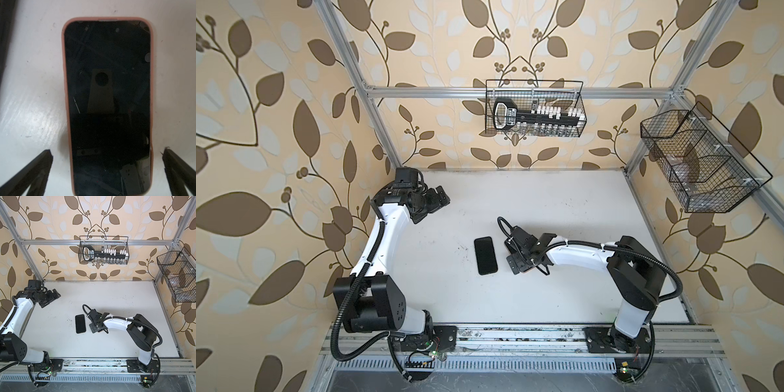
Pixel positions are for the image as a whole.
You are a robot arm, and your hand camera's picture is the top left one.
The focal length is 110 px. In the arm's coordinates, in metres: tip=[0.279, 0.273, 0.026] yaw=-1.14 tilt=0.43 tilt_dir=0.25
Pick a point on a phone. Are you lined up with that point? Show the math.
Phone: at (108, 98)
Spot straight below the gripper: (105, 149)
Offset right in the picture ≈ 0.003 m
Offset up in the picture ≈ 0.045 m
Picture right, in the arm's axes = (cos(yaw), sin(yaw)) = (cos(-1.14), sin(-1.14)) = (0.418, -0.909)
Picture up, in the arm's axes = (-sin(yaw), cos(yaw)) = (0.909, 0.418)
Move = offset right × picture right + offset up × picture up = 0.003 × (0.418, -0.909) + 0.045 × (0.909, 0.418) = (0.042, 0.016) m
New position = tip + move = (0.279, 0.273) + (0.042, 0.016) = (0.321, 0.289) m
Length of the move = √(0.042² + 0.016²) = 0.045 m
Lined up (within 0.02 m)? 0.045 ≥ 0.02, so no
